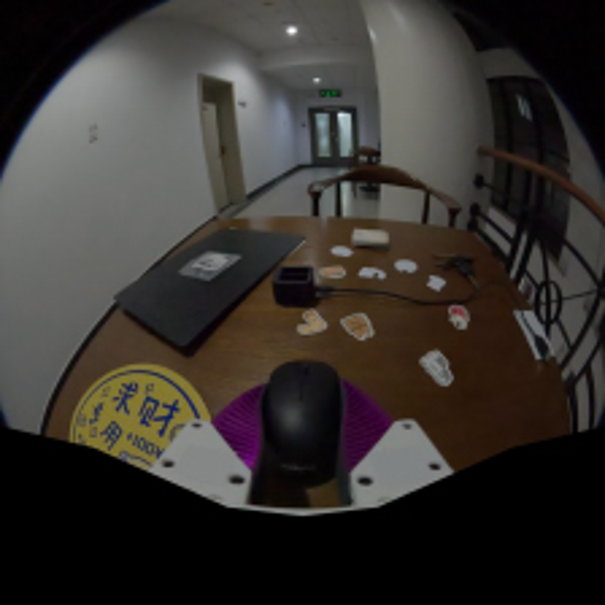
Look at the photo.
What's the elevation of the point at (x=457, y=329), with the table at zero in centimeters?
0.0 centimetres

